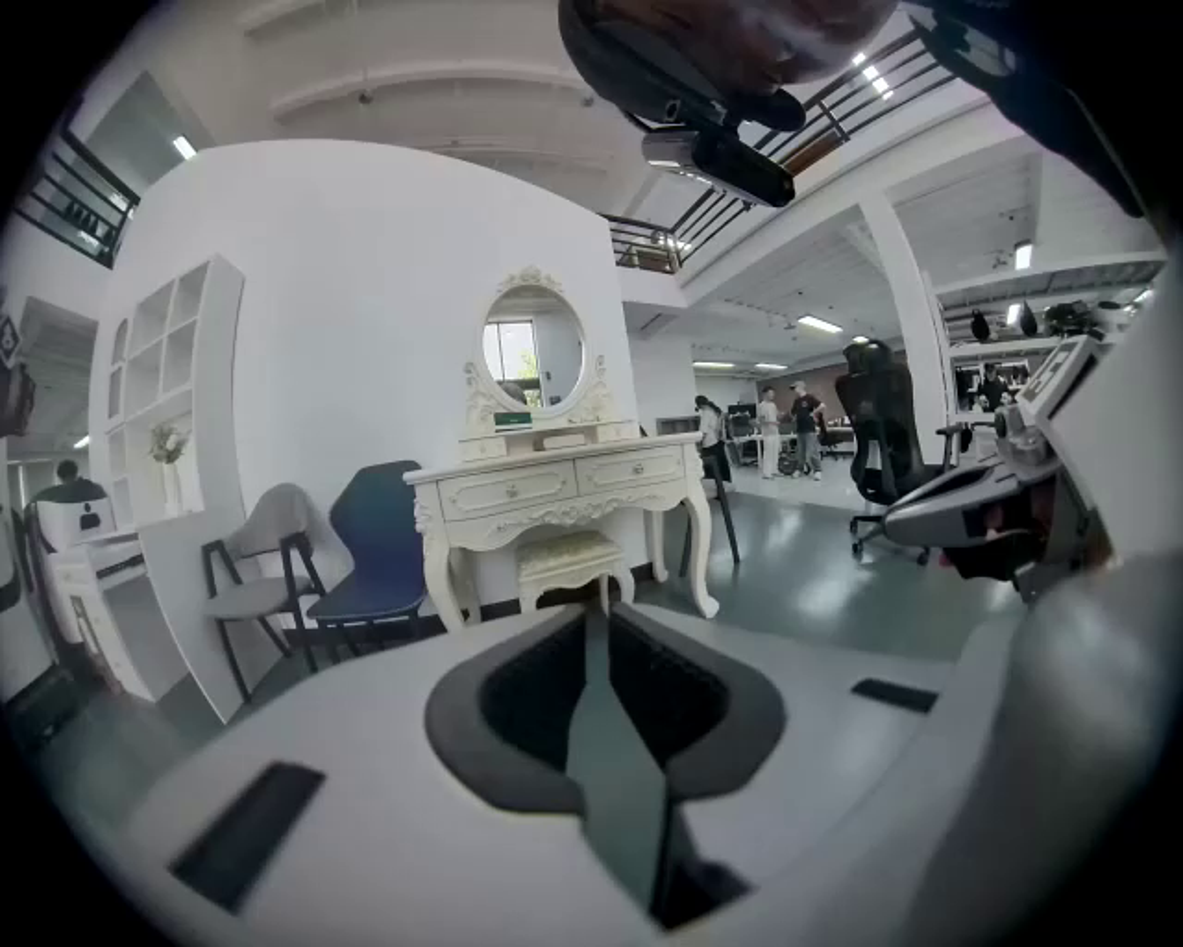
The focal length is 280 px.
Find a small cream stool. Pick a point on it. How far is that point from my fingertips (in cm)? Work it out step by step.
Where the fingertips would meet: at (610, 601), depth ≈ 11.0 cm
Small cream stool: at (568, 561), depth ≈ 79.2 cm
Forward = object depth - fingertip depth = 79.2 - 11.0 = 68.2 cm
Right of the fingertips ≈ -7.6 cm
Down from the fingertips ≈ 20.4 cm
Straight-line distance = sqrt(forward^2 + right^2 + down^2) = sqrt(68.2^2 + (-7.6)^2 + 20.4^2) = 71.6 cm
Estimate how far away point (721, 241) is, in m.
2.01
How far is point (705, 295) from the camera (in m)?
2.43
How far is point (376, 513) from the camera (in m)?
0.80
